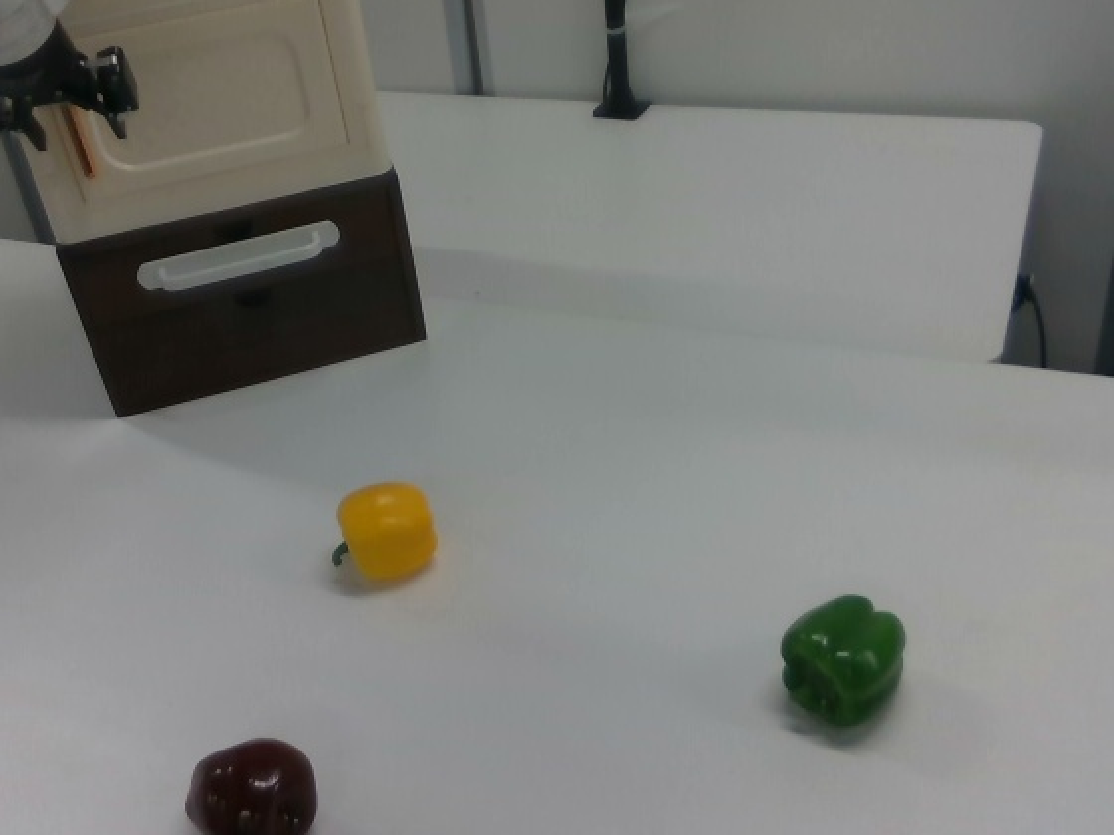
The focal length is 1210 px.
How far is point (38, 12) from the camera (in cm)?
92.1
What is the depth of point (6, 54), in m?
0.93
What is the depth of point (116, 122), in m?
1.09
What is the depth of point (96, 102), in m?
1.05
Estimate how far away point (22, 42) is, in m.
0.92
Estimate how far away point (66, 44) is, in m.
0.99
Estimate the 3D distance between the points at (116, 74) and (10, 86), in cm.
8.7
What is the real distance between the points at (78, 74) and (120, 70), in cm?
3.4
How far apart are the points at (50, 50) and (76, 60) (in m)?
0.04
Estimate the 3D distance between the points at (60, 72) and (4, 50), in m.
0.07
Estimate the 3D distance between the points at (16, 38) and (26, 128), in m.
0.18
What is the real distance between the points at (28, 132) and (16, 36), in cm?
17.8
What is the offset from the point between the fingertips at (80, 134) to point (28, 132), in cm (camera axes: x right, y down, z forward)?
-3.4, 0.5, -3.7
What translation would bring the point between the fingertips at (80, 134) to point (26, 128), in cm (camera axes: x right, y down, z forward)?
-3.6, 0.1, -3.7
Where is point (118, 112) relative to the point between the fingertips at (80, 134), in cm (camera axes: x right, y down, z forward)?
4.5, -1.3, -3.5
